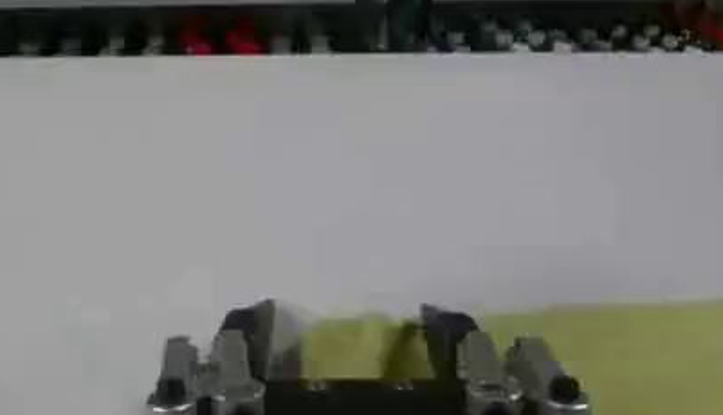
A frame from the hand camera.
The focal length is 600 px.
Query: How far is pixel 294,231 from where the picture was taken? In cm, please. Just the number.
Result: 27.6
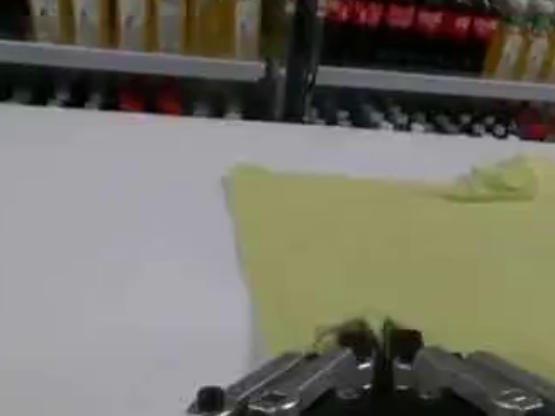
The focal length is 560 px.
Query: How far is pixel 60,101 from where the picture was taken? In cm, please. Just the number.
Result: 123.3
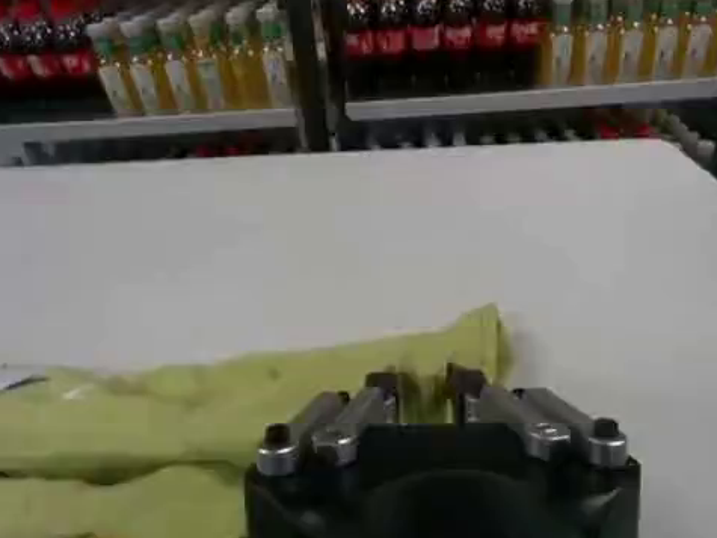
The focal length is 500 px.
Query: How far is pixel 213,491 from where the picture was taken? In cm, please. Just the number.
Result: 24.0
